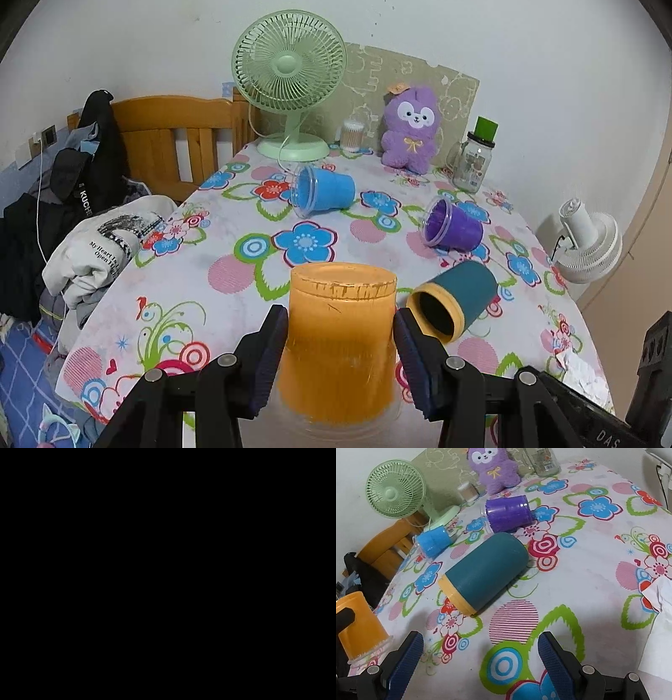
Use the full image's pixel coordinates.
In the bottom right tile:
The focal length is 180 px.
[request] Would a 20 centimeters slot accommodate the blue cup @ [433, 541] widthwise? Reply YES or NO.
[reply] YES
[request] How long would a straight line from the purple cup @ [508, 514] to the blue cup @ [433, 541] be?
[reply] 19.6 centimeters
